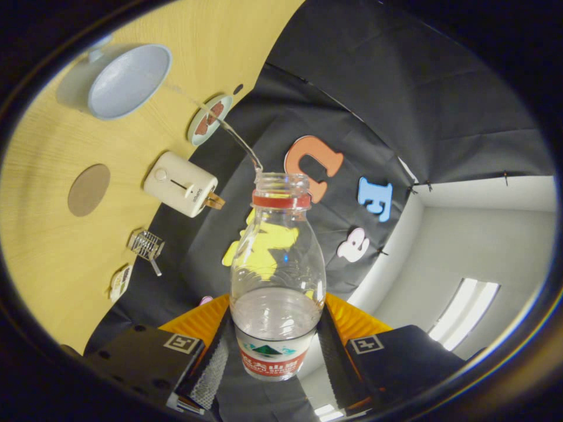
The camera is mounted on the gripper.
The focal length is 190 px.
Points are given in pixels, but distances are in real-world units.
How far is the spot at pixel (353, 182) to the spot at pixel (361, 251)? Roughly is fine.
Answer: Approximately 550 millimetres.
how far away is the spot at pixel (157, 154) from the camera in this shot
Roughly is fine.
Answer: 339 millimetres, roughly.
Which one is less deep in the scene, the spot at pixel (190, 170) or the spot at pixel (378, 214)?
Answer: The spot at pixel (190, 170) sits closer.
If you measured straight from the spot at pixel (378, 214) to the spot at pixel (157, 154) with a ruler, what would you get? Roughly is fine.
Answer: I get 1299 millimetres.
